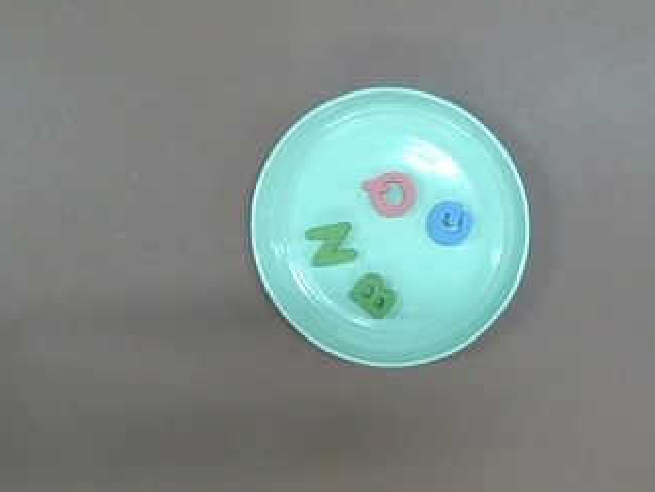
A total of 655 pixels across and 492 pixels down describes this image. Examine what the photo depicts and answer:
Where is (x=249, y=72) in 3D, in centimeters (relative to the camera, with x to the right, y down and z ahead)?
(-5.4, -12.4, 59.6)

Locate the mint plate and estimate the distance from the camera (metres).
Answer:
[452,314], 0.575 metres

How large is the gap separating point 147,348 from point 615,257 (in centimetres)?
36.1

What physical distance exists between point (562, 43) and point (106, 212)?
1.167ft

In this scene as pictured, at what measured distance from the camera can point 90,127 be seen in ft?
2.031

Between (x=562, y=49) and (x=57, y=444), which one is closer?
(x=562, y=49)

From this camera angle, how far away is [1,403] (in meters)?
0.650

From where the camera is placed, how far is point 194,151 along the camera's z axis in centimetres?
60.8

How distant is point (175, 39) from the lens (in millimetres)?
603

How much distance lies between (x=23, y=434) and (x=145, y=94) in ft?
0.923

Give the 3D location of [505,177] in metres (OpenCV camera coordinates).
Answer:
(0.126, -0.048, 0.554)

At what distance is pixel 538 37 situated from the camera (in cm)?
55.8

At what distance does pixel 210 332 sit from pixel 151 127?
15.7cm

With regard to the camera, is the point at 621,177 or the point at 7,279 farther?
the point at 7,279

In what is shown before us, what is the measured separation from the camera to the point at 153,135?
0.612 m

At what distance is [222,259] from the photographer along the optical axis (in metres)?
0.611

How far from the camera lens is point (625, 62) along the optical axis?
0.548m
